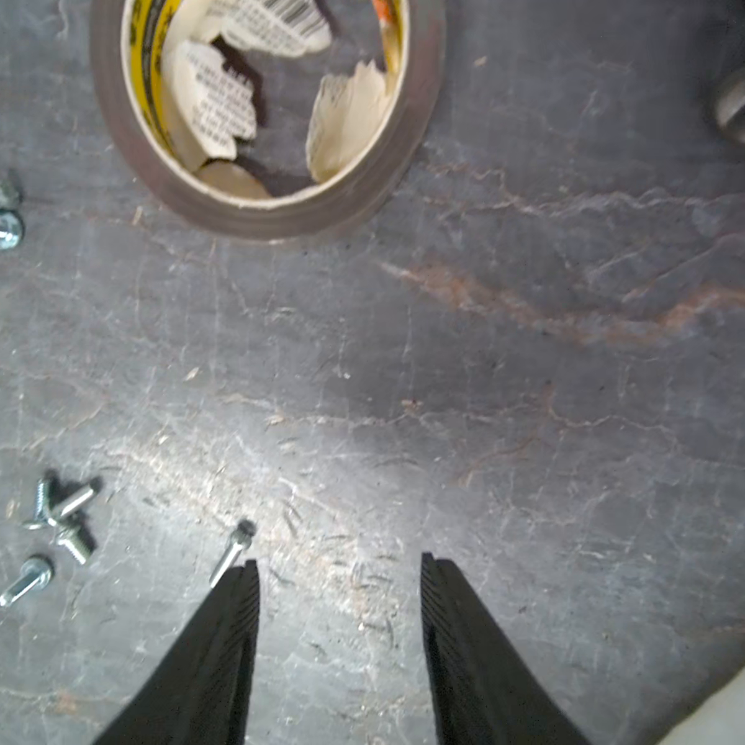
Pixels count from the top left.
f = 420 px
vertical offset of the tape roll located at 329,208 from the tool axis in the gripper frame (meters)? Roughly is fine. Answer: up 0.07
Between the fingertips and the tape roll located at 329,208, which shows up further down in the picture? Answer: the fingertips
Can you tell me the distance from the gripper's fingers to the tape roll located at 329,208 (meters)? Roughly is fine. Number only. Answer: 0.09
